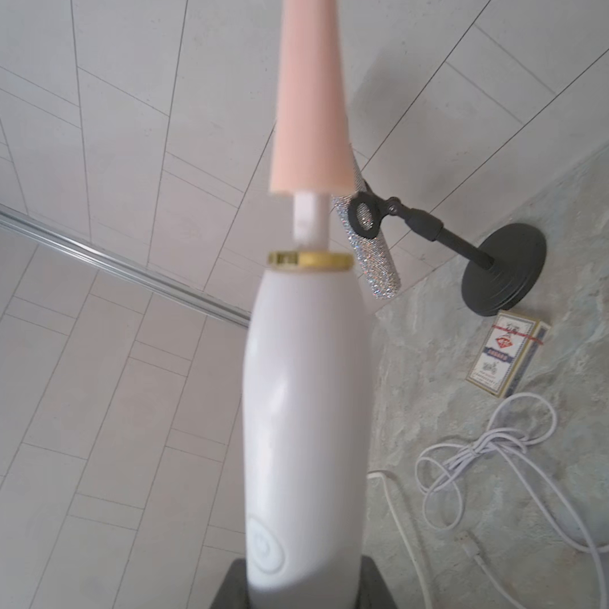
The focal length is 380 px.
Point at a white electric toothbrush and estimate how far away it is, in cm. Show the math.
Position in the image: (307, 351)
Opposite edges: (248, 333), (368, 333)
Size in the image = 368 - 248 = 120 px
True size ≈ 2.1 cm
Distance = focal length × true size / size in the image = 380 × 2.1 / 120 = 6.7 cm
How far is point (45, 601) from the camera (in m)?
0.675
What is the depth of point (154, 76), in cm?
47.7
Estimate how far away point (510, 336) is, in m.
0.430
